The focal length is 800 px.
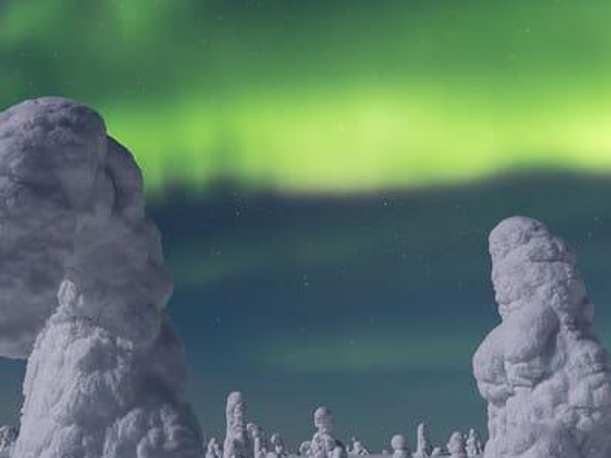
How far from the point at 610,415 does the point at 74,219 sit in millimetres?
9864

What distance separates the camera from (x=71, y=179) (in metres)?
5.42

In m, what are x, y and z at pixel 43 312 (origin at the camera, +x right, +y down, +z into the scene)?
(-1.90, 0.61, 5.55)

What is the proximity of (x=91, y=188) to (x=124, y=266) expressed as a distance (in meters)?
0.64

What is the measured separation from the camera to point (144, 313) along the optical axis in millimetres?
5811

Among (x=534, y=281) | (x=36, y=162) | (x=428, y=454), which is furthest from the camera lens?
(x=428, y=454)

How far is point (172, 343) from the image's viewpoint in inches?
235

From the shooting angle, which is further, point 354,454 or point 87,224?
point 354,454

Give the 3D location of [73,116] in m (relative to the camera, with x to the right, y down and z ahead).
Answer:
(-1.69, -0.82, 5.57)

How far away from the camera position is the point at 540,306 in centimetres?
1354

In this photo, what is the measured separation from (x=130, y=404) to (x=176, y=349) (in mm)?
628

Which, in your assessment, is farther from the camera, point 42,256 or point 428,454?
point 428,454

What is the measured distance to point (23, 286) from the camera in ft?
17.5

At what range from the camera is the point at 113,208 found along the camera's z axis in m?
5.85

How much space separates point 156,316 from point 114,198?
3.11ft

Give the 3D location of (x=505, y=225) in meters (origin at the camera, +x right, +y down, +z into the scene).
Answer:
(3.24, -0.06, 14.40)

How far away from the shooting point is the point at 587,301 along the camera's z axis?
13905 millimetres

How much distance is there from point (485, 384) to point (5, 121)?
10.2 meters

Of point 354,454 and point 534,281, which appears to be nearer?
point 534,281

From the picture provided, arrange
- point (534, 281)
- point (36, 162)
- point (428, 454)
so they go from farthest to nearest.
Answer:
point (428, 454) > point (534, 281) > point (36, 162)

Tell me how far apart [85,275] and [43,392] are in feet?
2.93

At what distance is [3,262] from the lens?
5.25m

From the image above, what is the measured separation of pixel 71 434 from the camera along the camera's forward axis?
5.35 m
